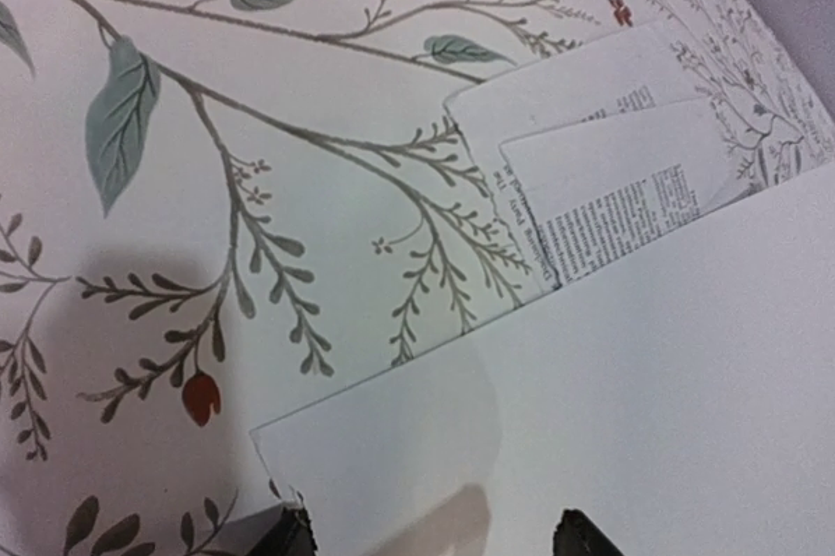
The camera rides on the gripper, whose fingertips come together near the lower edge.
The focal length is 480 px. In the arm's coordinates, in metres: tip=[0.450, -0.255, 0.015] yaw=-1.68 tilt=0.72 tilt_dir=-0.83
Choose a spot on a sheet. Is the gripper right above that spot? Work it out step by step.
Sheet: at (682, 403)
Spot straight below the gripper: (399, 511)
Offset right in the picture ≈ 0.115 m
Offset up in the picture ≈ 0.017 m
Picture right, in the arm's axes = (cos(yaw), sin(yaw)) = (cos(-1.68), sin(-1.68)) = (-0.109, -0.994)
Picture up, in the arm's axes = (-sin(yaw), cos(yaw)) = (0.994, -0.109)
Move = offset right · picture right + offset up · picture up = 0.115 · (-0.109, -0.994) + 0.017 · (0.994, -0.109) = (0.004, -0.116) m
Goal = tip + move = (0.450, -0.255) + (0.004, -0.116) = (0.454, -0.371) m
Length of the move = √(0.004² + (-0.116)²) = 0.116 m
Lined up (within 0.02 m)? 0.116 ≥ 0.02, so no
